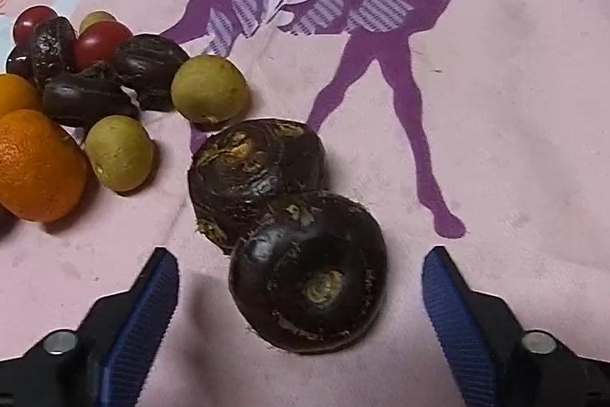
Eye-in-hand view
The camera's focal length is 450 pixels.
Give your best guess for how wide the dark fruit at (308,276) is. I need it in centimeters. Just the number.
4

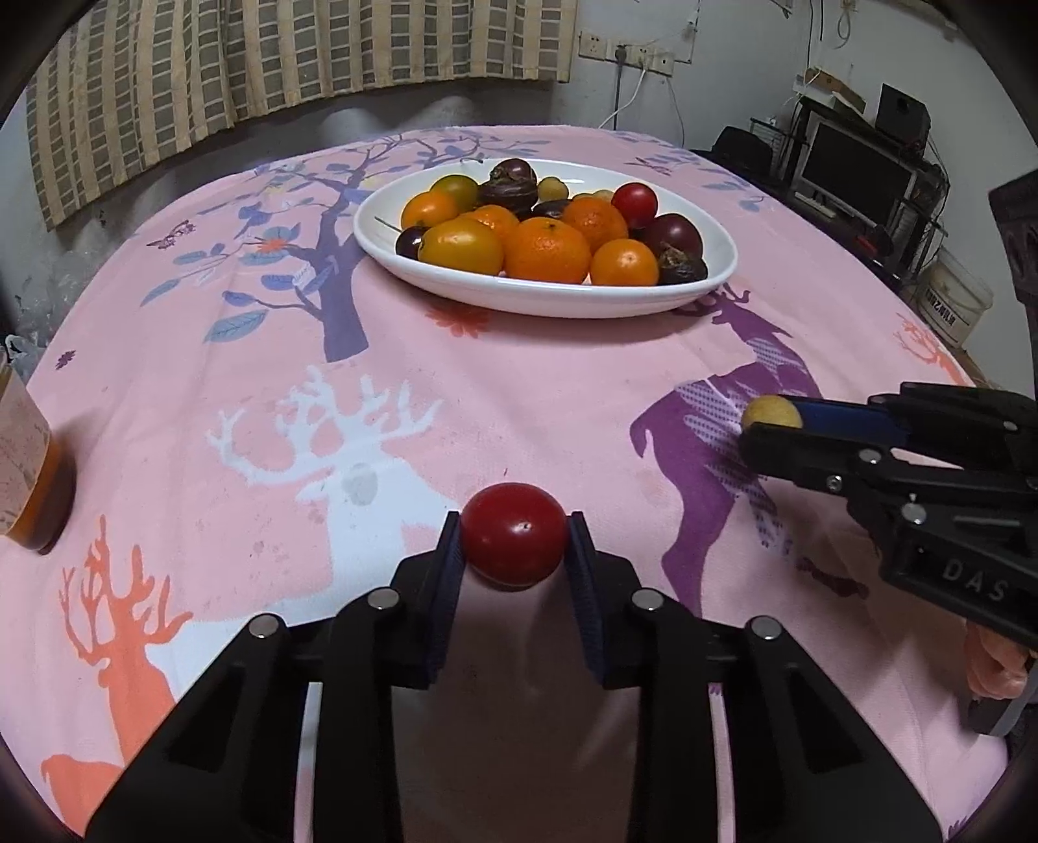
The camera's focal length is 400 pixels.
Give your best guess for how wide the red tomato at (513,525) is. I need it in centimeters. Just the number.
3

